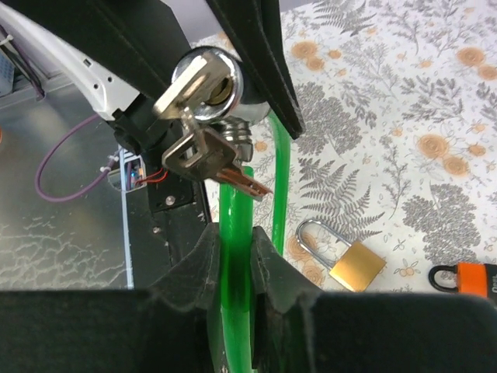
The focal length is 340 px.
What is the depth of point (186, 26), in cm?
69.3
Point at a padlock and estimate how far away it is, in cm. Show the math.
Position in the image: (358, 266)
Endpoints: (299, 224), (372, 279)
Size in pixels = √((372 - 299)² + (279 - 224)²) = 91 px
Actual size ≈ 11.5 cm
Distance from the camera = focal length · actual size / size in pixels = 340 · 11.5 / 91 = 43.0 cm
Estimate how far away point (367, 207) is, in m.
0.457
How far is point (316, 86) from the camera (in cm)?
56.4
